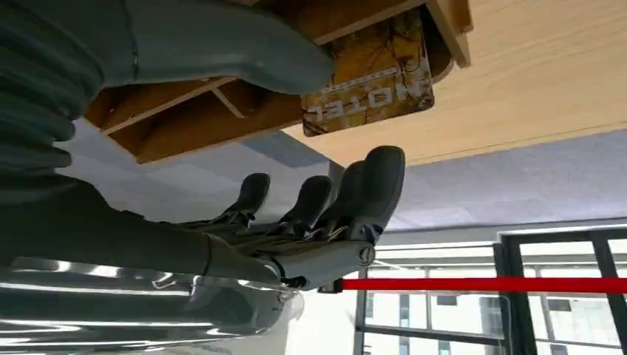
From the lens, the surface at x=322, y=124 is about 145 mm away.
